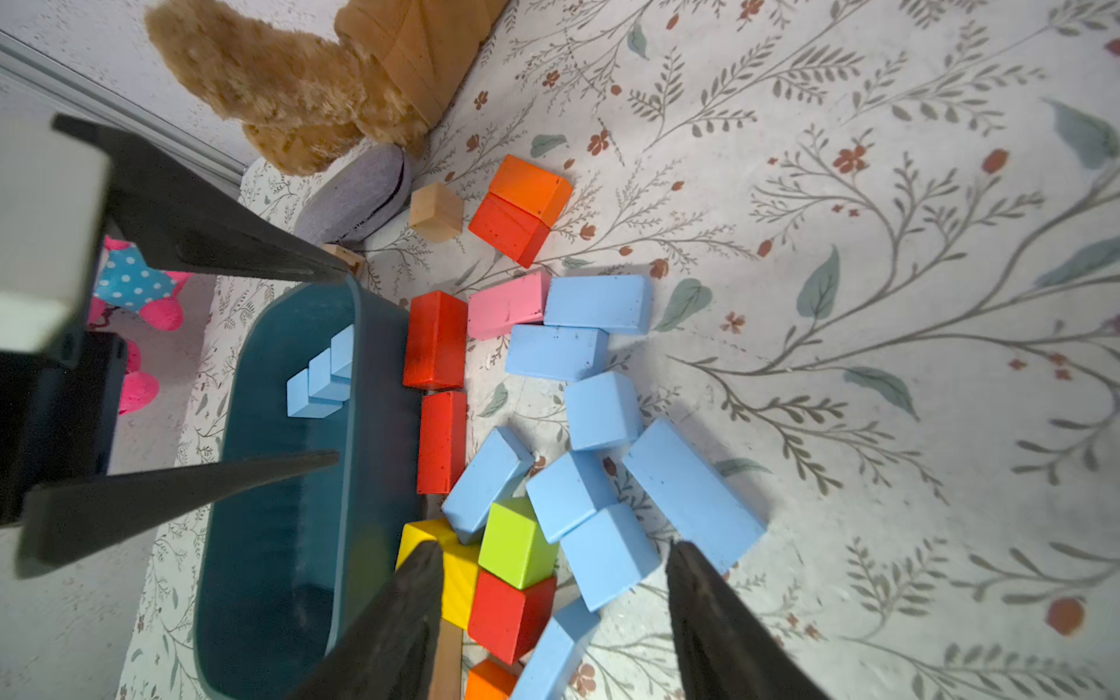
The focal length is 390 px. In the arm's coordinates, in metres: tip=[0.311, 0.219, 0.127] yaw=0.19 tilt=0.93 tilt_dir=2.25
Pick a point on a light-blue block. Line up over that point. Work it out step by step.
Light-blue block: pixel (702, 506)
Where the gripper would land: (677, 530)
Offset right in the picture ≈ 0.012 m
Offset up in the picture ≈ 0.010 m
Picture right, in the arm's axes = (cos(yaw), sin(yaw)) = (cos(0.19), sin(0.19)) = (0.982, 0.189)
Picture up, in the arm's axes = (-sin(yaw), cos(yaw)) = (-0.189, 0.982)
Move = offset right × picture right + offset up × picture up = 0.012 × (0.982, 0.189) + 0.010 × (-0.189, 0.982) = (0.010, 0.012) m
Goal = tip + move = (0.311, 0.219) + (0.010, 0.012) = (0.321, 0.231) m
Distance to move = √(0.010² + 0.012²) = 0.016 m
Lined up before the move (within 0.02 m)? 0.016 < 0.02, so yes
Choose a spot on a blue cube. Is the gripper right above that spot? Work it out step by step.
Blue cube: pixel (569, 489)
Where the gripper would land: (677, 530)
Offset right in the picture ≈ -0.045 m
Offset up in the picture ≈ 0.016 m
Picture right, in the arm's axes = (cos(yaw), sin(yaw)) = (cos(0.19), sin(0.19)) = (0.982, 0.189)
Picture up, in the arm's axes = (-sin(yaw), cos(yaw)) = (-0.189, 0.982)
Move = offset right × picture right + offset up × picture up = -0.045 × (0.982, 0.189) + 0.016 × (-0.189, 0.982) = (-0.047, 0.007) m
Goal = tip + move = (0.311, 0.219) + (-0.047, 0.007) = (0.264, 0.226) m
Distance to move = √((-0.047)² + 0.007²) = 0.048 m
Lined up (within 0.02 m)? 0.048 ≥ 0.02, so no
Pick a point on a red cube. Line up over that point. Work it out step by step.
Red cube: pixel (511, 613)
Where the gripper would land: (677, 530)
Offset right in the picture ≈ -0.079 m
Offset up in the picture ≈ -0.038 m
Picture right, in the arm's axes = (cos(yaw), sin(yaw)) = (cos(0.19), sin(0.19)) = (0.982, 0.189)
Picture up, in the arm's axes = (-sin(yaw), cos(yaw)) = (-0.189, 0.982)
Move = offset right × picture right + offset up × picture up = -0.079 × (0.982, 0.189) + (-0.038) × (-0.189, 0.982) = (-0.070, -0.052) m
Goal = tip + move = (0.311, 0.219) + (-0.070, -0.052) = (0.241, 0.167) m
Distance to move = √((-0.070)² + (-0.052)²) = 0.087 m
Lined up before the move (within 0.02 m)? 0.087 ≥ 0.02, so no
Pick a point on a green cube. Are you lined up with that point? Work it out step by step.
Green cube: pixel (519, 555)
Where the gripper would land: (677, 530)
Offset right in the picture ≈ -0.074 m
Offset up in the picture ≈ -0.013 m
Picture right, in the arm's axes = (cos(yaw), sin(yaw)) = (cos(0.19), sin(0.19)) = (0.982, 0.189)
Picture up, in the arm's axes = (-sin(yaw), cos(yaw)) = (-0.189, 0.982)
Move = offset right × picture right + offset up × picture up = -0.074 × (0.982, 0.189) + (-0.013) × (-0.189, 0.982) = (-0.070, -0.027) m
Goal = tip + move = (0.311, 0.219) + (-0.070, -0.027) = (0.241, 0.192) m
Distance to move = √((-0.070)² + (-0.027)²) = 0.075 m
Lined up (within 0.02 m)? 0.075 ≥ 0.02, so no
